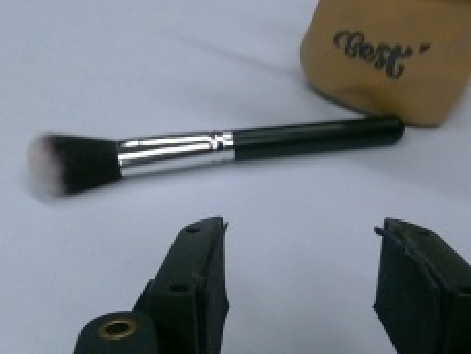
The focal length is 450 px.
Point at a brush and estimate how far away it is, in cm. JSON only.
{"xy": [77, 162], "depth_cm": 16.8}
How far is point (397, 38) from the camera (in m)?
0.17
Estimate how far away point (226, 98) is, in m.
0.22
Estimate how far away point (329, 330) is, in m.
0.14
